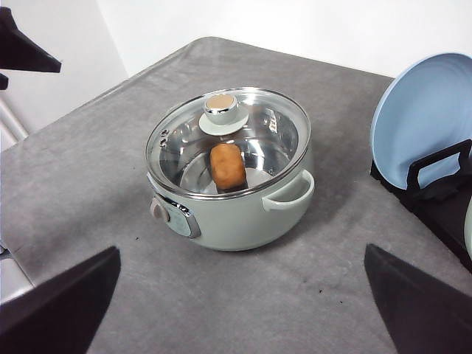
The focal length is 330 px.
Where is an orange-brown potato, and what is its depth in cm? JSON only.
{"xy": [228, 172], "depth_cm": 49.0}
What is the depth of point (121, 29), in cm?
139.4
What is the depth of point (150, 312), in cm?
45.6
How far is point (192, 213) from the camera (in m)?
0.427
